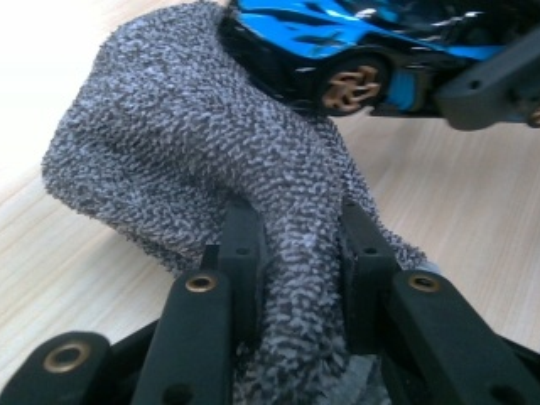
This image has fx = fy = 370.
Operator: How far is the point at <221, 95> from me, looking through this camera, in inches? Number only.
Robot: 3.6
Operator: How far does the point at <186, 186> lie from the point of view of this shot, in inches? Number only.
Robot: 3.9
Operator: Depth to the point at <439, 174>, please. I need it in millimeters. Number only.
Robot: 215
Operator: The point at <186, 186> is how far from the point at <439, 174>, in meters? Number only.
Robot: 0.168
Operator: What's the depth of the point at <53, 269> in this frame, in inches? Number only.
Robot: 6.1
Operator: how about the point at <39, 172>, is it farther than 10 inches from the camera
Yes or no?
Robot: no
